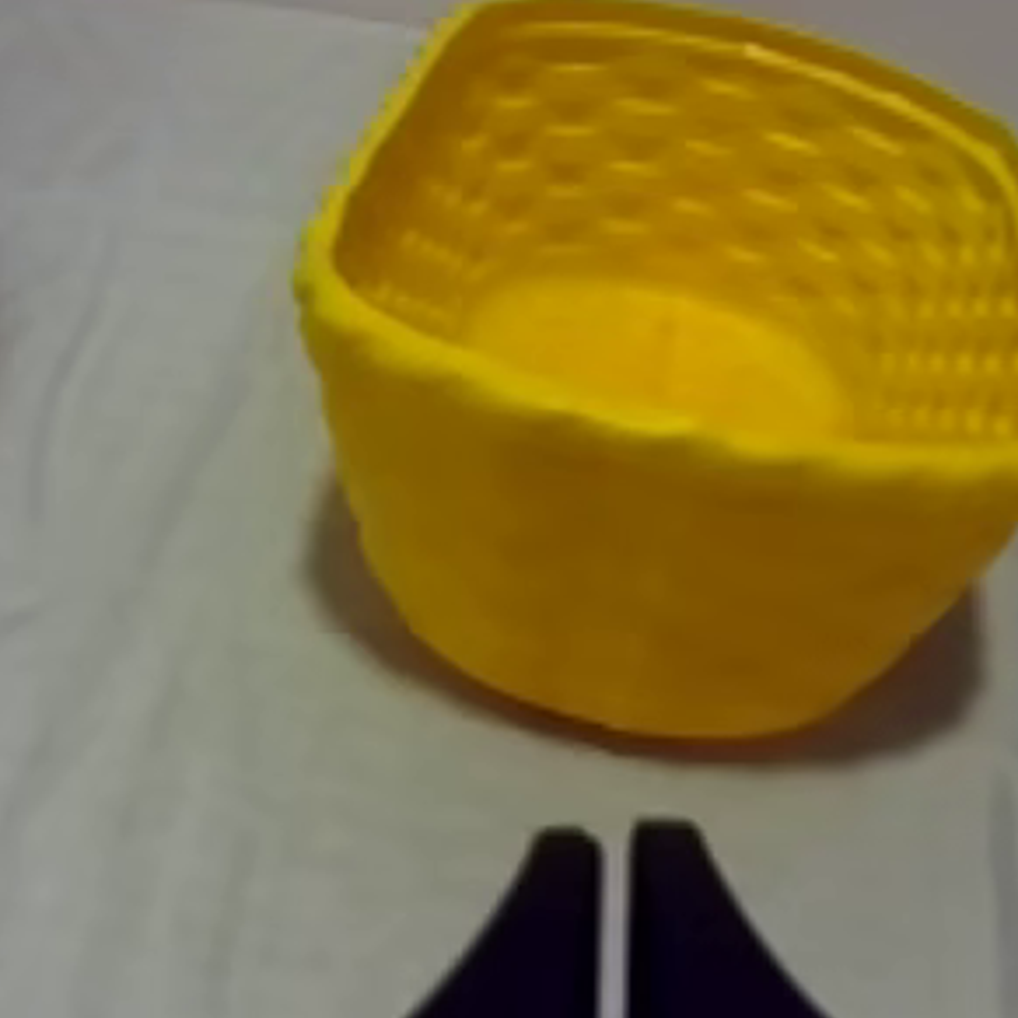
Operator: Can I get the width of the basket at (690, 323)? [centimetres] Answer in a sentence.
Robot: The basket at (690, 323) is approximately 16.2cm in width.
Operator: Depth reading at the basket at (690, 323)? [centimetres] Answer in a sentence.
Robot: The z-distance from the camera to the basket at (690, 323) is 44.9cm.
